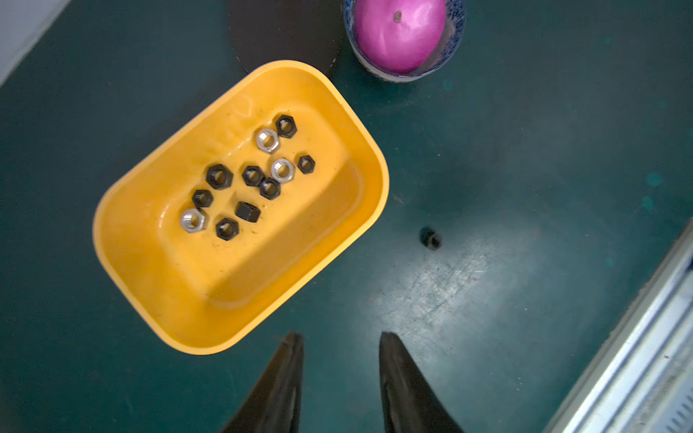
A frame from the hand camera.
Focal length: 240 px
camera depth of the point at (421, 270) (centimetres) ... 28.3
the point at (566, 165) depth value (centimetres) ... 29.1
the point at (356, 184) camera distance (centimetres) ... 27.4
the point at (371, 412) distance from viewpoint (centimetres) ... 28.1
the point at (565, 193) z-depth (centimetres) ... 29.1
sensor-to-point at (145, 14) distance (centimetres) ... 26.5
